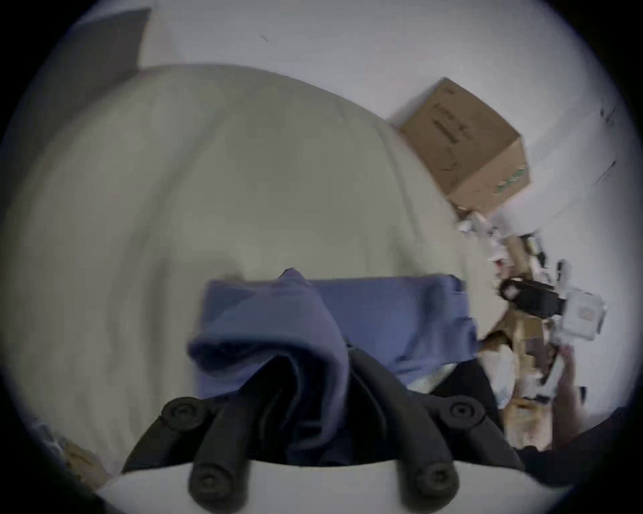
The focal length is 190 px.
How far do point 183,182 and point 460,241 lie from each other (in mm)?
793

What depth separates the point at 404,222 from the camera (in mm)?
383

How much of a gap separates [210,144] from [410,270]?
39.4cm

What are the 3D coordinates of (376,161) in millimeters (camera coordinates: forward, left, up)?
(469, -151, 267)

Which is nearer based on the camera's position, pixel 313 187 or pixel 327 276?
pixel 327 276

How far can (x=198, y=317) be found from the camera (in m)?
0.139

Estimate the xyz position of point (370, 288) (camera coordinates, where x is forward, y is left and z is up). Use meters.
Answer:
(0.242, -0.064, -0.040)

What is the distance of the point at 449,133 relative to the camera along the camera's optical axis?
2.205ft

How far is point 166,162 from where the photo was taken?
0.585ft

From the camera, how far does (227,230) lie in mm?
188

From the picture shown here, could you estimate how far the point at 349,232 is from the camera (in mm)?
278

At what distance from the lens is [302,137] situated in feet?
1.136

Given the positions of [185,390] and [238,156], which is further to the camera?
[238,156]

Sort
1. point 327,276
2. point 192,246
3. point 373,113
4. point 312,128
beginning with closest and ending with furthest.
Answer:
point 192,246 < point 327,276 < point 312,128 < point 373,113

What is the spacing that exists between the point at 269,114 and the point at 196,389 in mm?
489

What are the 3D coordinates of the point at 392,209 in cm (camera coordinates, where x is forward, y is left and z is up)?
(38.1, -15.1, 10.3)

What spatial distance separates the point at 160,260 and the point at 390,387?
7.97 inches

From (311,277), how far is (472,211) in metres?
1.103

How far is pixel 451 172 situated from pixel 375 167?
54.9 centimetres

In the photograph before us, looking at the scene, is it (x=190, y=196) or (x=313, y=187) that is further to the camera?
(x=313, y=187)

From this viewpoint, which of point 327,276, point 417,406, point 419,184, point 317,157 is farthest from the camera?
point 419,184

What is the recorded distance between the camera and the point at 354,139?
0.474 meters

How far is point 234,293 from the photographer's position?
0.507ft
